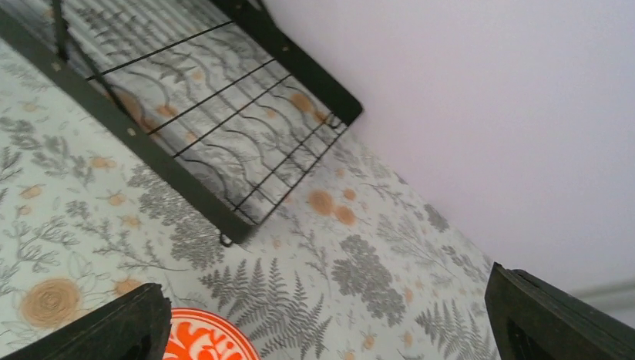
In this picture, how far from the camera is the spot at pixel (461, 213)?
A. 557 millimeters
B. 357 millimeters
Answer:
A. 557 millimeters
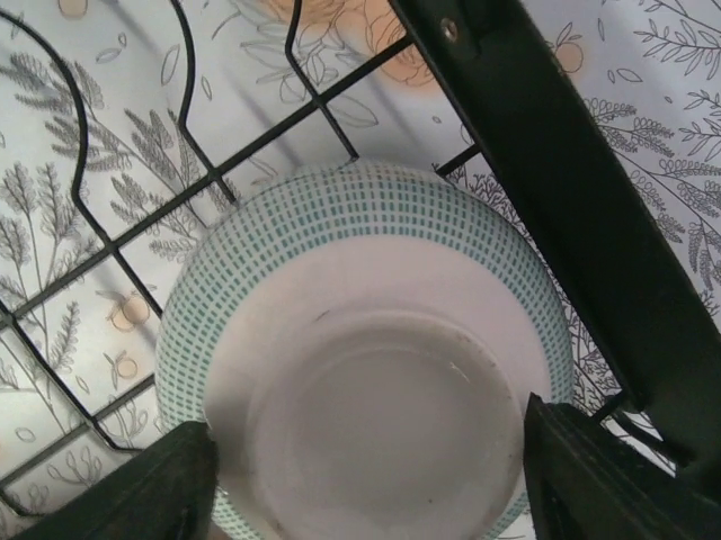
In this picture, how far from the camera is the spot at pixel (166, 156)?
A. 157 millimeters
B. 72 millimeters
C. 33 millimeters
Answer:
A. 157 millimeters
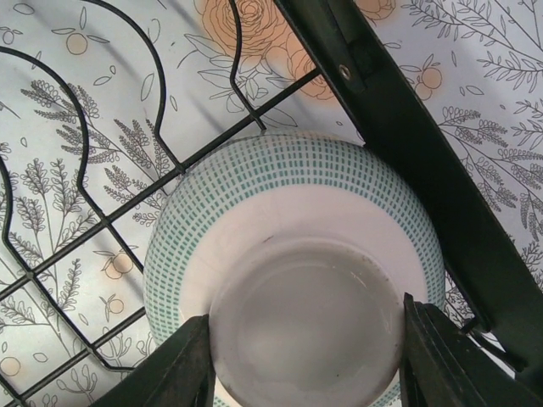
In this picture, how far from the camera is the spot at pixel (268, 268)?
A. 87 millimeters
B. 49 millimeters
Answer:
A. 87 millimeters
